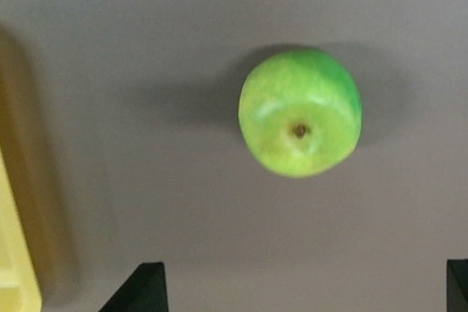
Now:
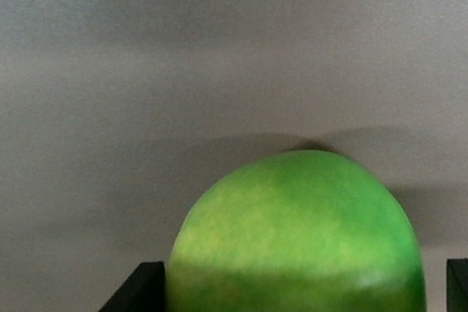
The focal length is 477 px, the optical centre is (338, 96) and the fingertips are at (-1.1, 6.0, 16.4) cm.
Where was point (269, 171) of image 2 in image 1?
[287, 55]
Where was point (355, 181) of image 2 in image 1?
[330, 62]
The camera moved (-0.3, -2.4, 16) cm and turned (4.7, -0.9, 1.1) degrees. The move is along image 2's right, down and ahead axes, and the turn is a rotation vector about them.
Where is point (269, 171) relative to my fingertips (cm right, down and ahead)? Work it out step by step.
Same point in image 1: (287, 55)
Lens distortion: small
Without the rotation = (287, 55) rotated by (-4.7, 0.9, -1.1) degrees = (294, 95)
Parallax in y = 95 − 171 = -76 px
Pixels from centre = 95 − 96 = -1 px
Depth = (focal length × move down − pixels from centre × move ahead) / parallax = (477 × (-2.4) − (-1) × 16) / (-76) = (-1144.8 − (-16)) / (-76) = -1128.8 / (-76) = 14.9 cm
Right of the camera = (x − centre x) × depth / focal length = (269 − 338) × 14.9 / 477 = -2.2 cm
Down from the camera = (y − centre y) × depth / focal length = (171 − 96) × 14.9 / 477 = 2.3 cm
From the fingertips = (right, down, depth) − fingertips = (-2.2, 2.3, 14.9) − (-1.1, 6.0, 16.4) = (-1.1, -3.7, -1.5) cm
Is that point where the fingertips would close? no
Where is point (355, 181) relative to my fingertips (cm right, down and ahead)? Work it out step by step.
Same point in image 1: (330, 62)
Lens distortion: small
Without the rotation = (330, 62) rotated by (-4.7, 0.9, -1.1) degrees = (337, 101)
Parallax in y = 101 − 181 = -80 px
Pixels from centre = 101 − 96 = 5 px
Depth = (focal length × move down − pixels from centre × move ahead) / parallax = (477 × (-2.4) − 5 × 16) / (-80) = (-1144.8 − 80) / (-80) = -1224.8 / (-80) = 15.3 cm
Right of the camera = (x − centre x) × depth / focal length = (355 − 338) × 15.3 / 477 = 0.5 cm
Down from the camera = (y − centre y) × depth / focal length = (181 − 96) × 15.3 / 477 = 2.7 cm
From the fingertips = (right, down, depth) − fingertips = (0.5, 2.7, 15.3) − (-1.1, 6.0, 16.4) = (1.6, -3.3, -1.1) cm
Is that point where the fingertips would close? no
